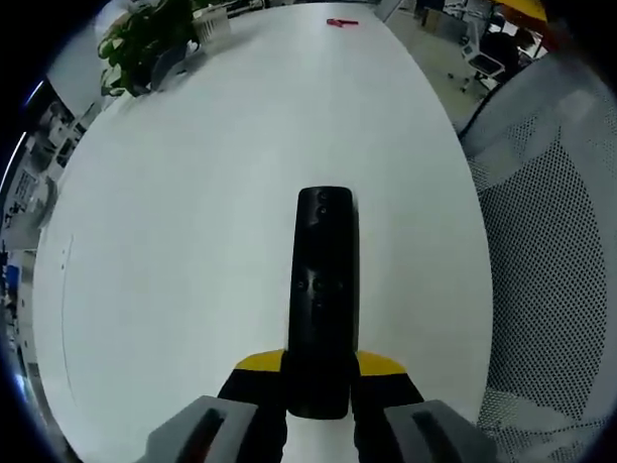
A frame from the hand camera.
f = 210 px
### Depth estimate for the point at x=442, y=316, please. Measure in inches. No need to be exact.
about 5 inches

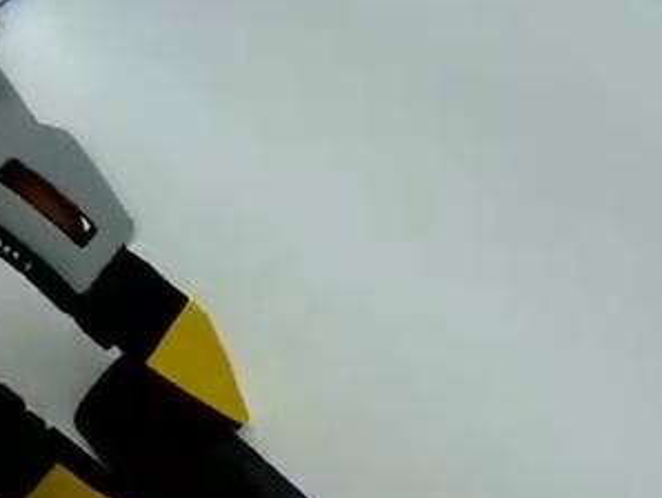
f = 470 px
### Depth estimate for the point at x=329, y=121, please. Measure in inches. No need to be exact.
about 9 inches

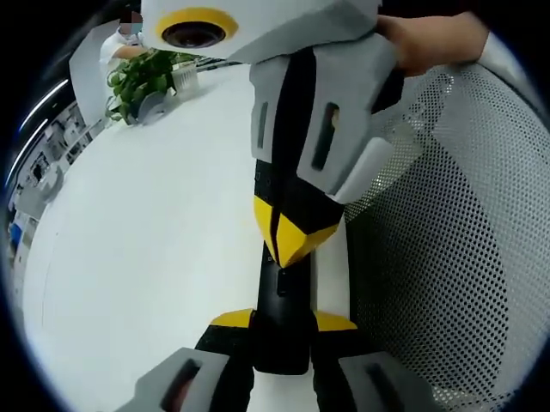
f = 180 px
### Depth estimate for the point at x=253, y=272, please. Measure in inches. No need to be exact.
about 6 inches

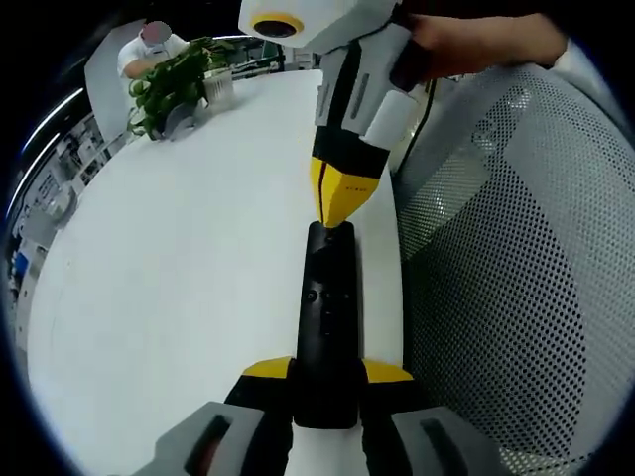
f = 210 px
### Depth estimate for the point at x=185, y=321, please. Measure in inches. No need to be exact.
about 5 inches

